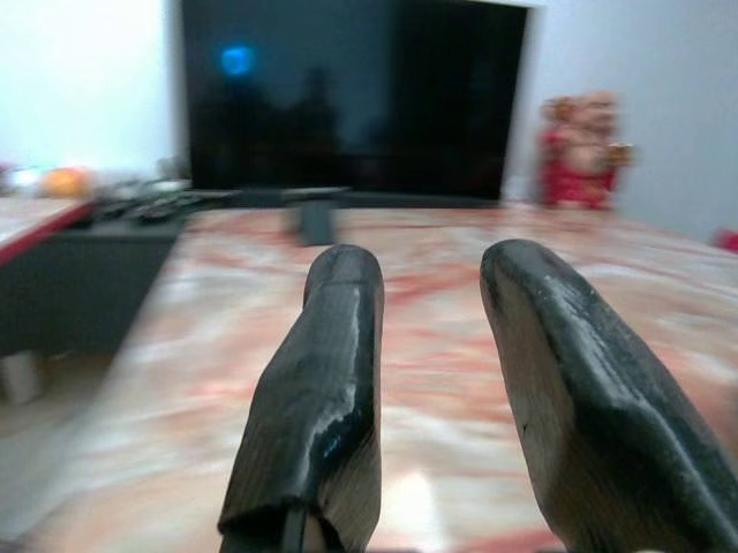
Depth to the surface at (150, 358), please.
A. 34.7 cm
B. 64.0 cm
A
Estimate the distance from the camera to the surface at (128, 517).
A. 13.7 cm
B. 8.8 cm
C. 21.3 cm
C
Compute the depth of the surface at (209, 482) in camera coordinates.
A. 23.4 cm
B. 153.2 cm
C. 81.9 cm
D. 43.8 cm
A
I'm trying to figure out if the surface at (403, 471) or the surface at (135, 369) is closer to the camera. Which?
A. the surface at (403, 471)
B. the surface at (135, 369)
A
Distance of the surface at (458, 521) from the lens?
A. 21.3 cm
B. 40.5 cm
A
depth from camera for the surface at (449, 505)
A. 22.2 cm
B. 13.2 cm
A
